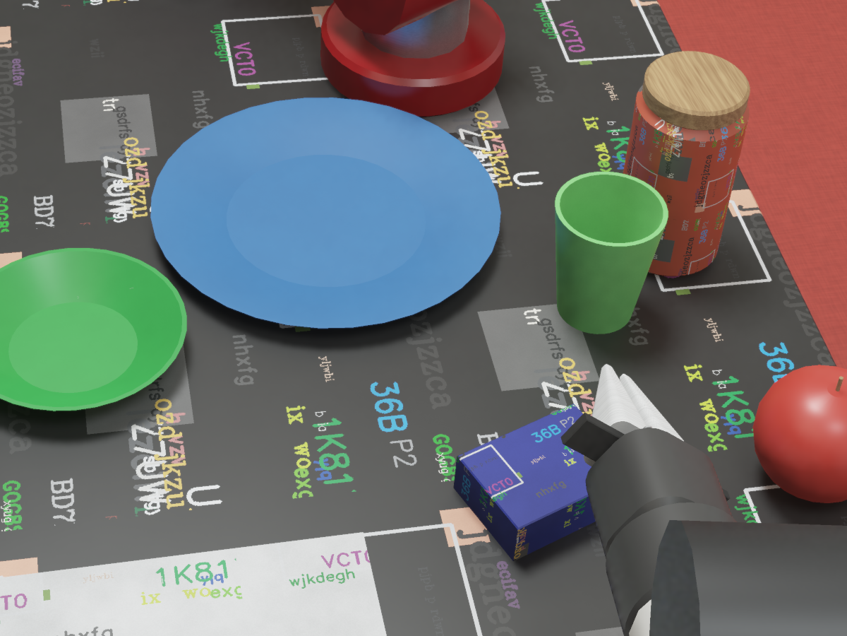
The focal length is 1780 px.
**What's the range from the camera to the plate at 85,328? Tell me briefly.**
Around 1137 mm.

**Measure the straight-line distance from the box at 527,485 to the plate at 85,328. Tell me briefly.**
The distance is about 310 mm.

**Range to the box at 527,485? Tell me briefly.**
That's 1030 mm.

**ok so the spot at 201,197 and the spot at 232,548, which one is further away from the camera in this shot
Tell me briefly.**
The spot at 201,197 sits farther back.

**What is the direct line distance between the spot at 232,548 and the cup at 601,268? Tell me briefly.**
approx 290 mm

**Can you tell how far the cup at 601,268 is from the camera? Tell me briefly.**
It's 1114 mm away.

**Is the spot at 653,526 further away from the camera than the spot at 838,182?**
No

**Depth reading at the spot at 733,387? Tell me briefly.**
1138 mm, roughly.

